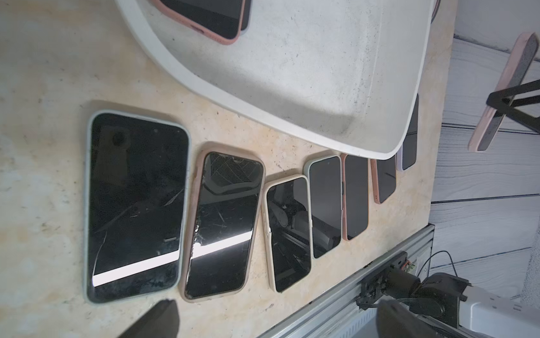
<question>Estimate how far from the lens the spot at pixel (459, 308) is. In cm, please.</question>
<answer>35.8 cm.</answer>
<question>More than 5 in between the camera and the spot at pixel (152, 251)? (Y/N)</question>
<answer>Y.</answer>
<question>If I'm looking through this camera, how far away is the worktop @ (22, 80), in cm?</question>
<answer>14.3 cm.</answer>
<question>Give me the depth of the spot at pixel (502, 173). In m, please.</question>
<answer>0.549 m.</answer>
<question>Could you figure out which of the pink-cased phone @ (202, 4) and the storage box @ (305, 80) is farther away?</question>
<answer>The storage box.</answer>
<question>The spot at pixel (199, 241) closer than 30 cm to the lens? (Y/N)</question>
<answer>Y.</answer>
